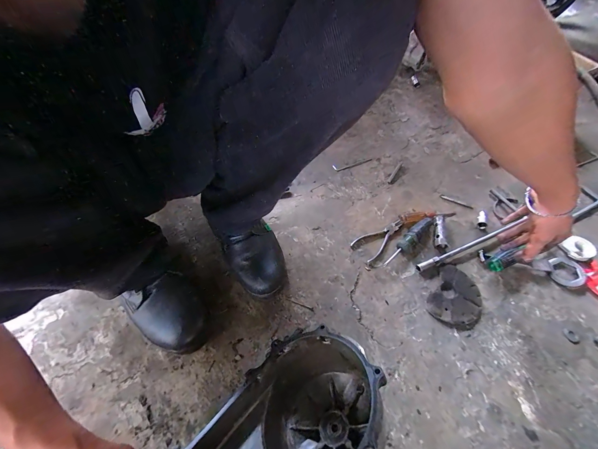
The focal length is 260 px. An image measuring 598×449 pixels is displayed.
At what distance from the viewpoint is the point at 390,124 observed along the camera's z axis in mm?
759

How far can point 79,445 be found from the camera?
25.4 cm

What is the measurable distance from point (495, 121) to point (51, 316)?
2.335ft

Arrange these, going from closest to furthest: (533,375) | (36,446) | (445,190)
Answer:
(36,446) < (533,375) < (445,190)

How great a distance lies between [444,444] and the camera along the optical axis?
376mm

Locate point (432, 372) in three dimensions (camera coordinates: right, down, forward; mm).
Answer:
(217, 239, 426)

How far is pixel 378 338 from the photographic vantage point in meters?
0.452

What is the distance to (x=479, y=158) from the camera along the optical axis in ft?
2.230

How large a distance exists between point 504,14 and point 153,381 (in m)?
0.578

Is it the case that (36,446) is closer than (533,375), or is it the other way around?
(36,446)

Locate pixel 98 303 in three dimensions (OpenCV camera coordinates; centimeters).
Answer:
(-35.0, 13.7, 45.9)

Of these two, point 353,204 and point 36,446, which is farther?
point 353,204

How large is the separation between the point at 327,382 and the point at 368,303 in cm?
15.1

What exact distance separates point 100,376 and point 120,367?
0.028m

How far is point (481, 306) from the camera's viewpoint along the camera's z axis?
1.585 ft

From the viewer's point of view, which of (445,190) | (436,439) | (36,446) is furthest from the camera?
(445,190)

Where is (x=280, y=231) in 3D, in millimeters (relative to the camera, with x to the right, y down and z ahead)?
(-39, 15, 554)

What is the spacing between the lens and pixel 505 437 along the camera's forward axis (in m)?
0.386

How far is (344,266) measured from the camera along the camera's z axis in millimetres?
519

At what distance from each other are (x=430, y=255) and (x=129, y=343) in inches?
22.37

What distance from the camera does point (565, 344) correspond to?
0.454m

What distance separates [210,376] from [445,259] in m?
0.474

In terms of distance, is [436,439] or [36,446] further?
[436,439]
